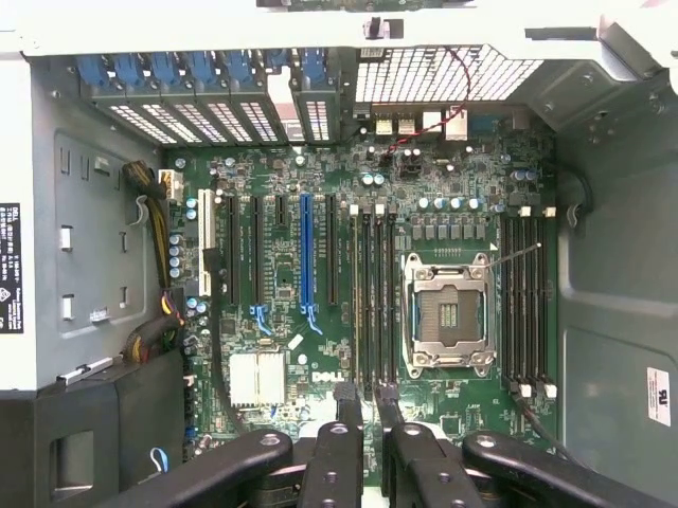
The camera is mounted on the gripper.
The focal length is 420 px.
estimated 3D distance, the spot at x=161, y=201 to the spot at x=17, y=325 ... 0.150 m.
range offset the spot at x=408, y=383 behind the spot at x=590, y=54 ... 0.135 m.
the square steel socket at x=445, y=311 depth estimate ... 0.344 m.
the spot at x=161, y=201 camera range ... 0.329 m.
spatial distance the spot at x=268, y=420 to the square steel socket at x=445, y=311 ... 0.173 m.
est. distance the spot at x=393, y=151 to the spot at x=389, y=83 ... 0.064 m.
deeper of the spot at x=268, y=420 and the spot at x=17, y=325 ... The spot at x=268, y=420.
